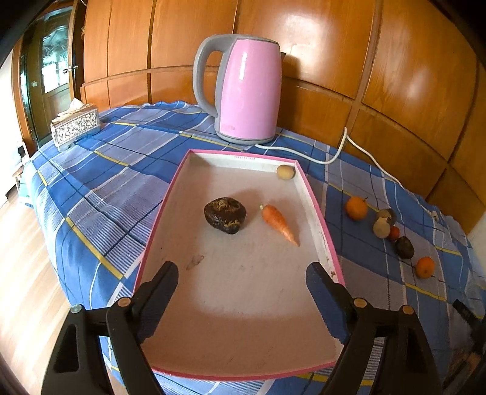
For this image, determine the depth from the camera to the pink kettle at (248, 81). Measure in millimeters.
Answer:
297 mm
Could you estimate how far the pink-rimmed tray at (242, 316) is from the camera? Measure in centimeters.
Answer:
15.1 cm
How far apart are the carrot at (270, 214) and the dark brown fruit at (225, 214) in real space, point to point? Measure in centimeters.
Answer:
5.7 cm
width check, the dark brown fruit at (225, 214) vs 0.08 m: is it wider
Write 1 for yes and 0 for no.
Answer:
0
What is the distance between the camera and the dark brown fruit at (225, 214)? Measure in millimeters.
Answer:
205 mm
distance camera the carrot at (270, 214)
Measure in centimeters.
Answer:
22.5 cm
